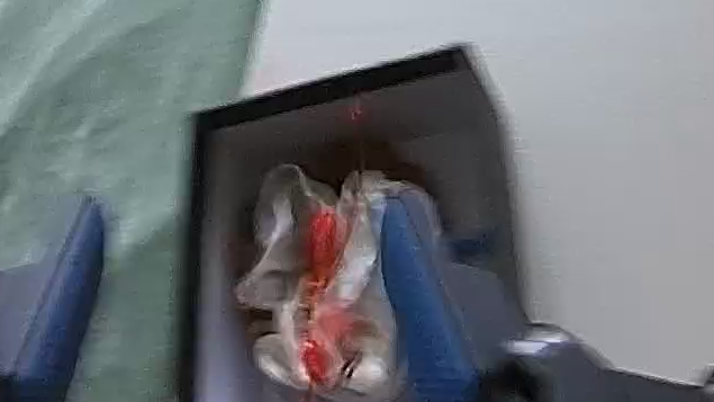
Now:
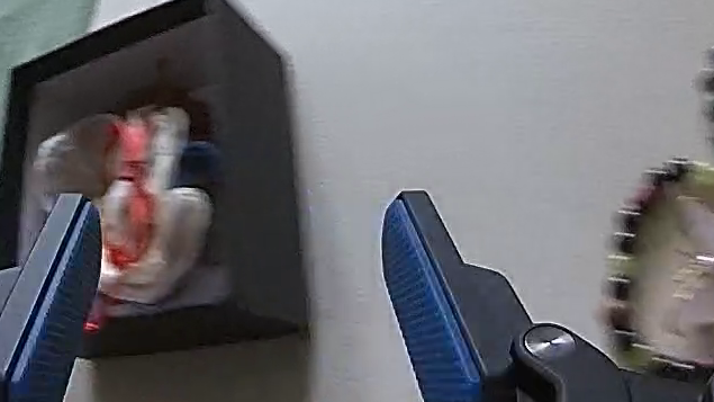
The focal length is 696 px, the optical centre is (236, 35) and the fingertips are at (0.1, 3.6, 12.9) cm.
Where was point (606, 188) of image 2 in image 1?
out of view
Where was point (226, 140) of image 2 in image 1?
[468, 227]
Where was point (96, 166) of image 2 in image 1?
[301, 241]
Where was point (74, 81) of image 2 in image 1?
[263, 130]
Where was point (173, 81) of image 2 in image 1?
[374, 133]
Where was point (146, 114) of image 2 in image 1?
[363, 186]
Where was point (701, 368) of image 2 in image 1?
out of view
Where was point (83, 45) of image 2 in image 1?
[288, 95]
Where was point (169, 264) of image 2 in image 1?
[389, 372]
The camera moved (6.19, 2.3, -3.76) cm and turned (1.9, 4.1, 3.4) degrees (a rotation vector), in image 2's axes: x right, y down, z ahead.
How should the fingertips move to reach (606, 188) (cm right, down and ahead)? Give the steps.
Match in image 1: out of view, so can't triangulate
Estimated depth ≈ 18.9 cm
Right of the camera ≈ 11.4 cm
Down from the camera ≈ 4.7 cm
Offset = (right, down, depth) - fingertips = (11.4, 4.7, 18.9) - (0.1, 3.6, 12.9) = (11.3, 1.1, 6.0) cm
Between the fingers? no
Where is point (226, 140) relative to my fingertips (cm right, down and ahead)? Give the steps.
Match in image 1: (468, 227)
Lens distortion: too large to triangulate
Estimated depth ≈ 20.8 cm
Right of the camera = (x - centre x) * depth / focal length = (226 - 236) * 20.8 / 696 = -0.3 cm
Down from the camera = (y - centre y) * depth / focal length = (140 - 35) * 20.8 / 696 = 3.1 cm
Offset = (right, down, depth) - fingertips = (-0.3, 3.1, 20.8) - (0.1, 3.6, 12.9) = (-0.4, -0.5, 7.9) cm
Between the fingers? no
